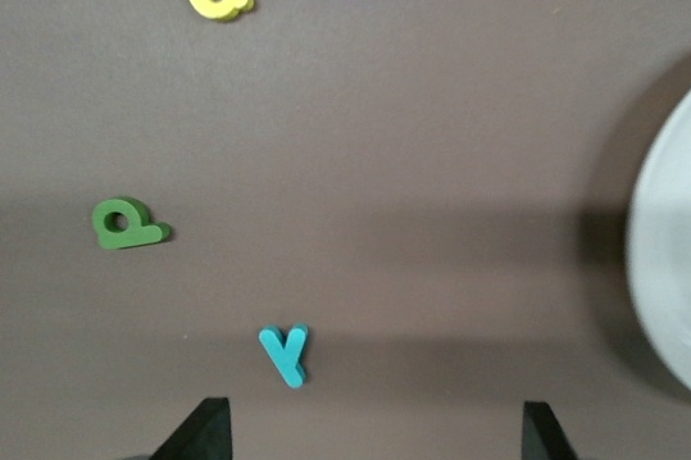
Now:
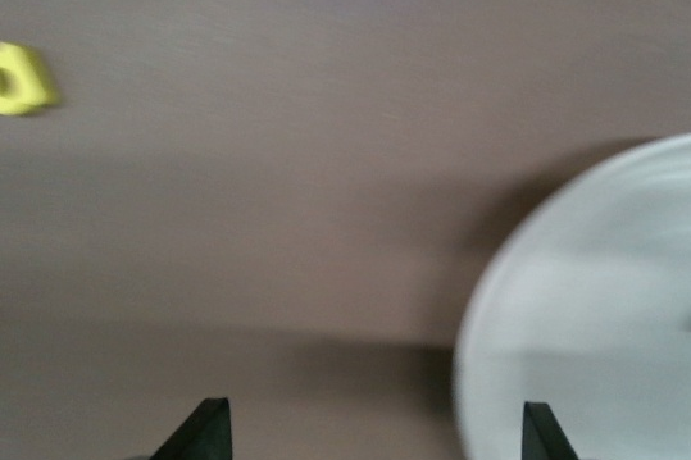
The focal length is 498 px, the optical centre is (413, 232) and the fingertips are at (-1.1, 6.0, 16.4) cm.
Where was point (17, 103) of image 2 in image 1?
[230, 8]
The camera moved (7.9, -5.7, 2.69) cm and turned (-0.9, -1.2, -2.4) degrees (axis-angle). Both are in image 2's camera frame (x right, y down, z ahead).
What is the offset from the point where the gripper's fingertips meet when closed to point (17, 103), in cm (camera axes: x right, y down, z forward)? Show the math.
In image 1: (230, 8)
Lens distortion: small
With the camera's turn undone = (230, 8) rotated by (0.9, 1.2, 2.4) degrees = (250, -7)
Disparity in x = 250 - 17 = 233 px
Pixels from centre = 250 - 413 = -163 px
Depth = (focal length * move right - pixels from centre * move ahead) / disparity = (498 * 7.9 - (-163) * 2.69) / 233 = (3934.2 - (-438.47)) / 233 = 4372.67 / 233 = 18.8 cm
Right of the camera: about -15.2 cm
Down from the camera: about -5.0 cm
From the fingertips = (right, down, depth) - fingertips = (-15.2, -5.0, 18.8) - (-1.1, 6.0, 16.4) = (-14.1, -11.0, 2.4) cm
Would the fingertips close on that exact spot? no
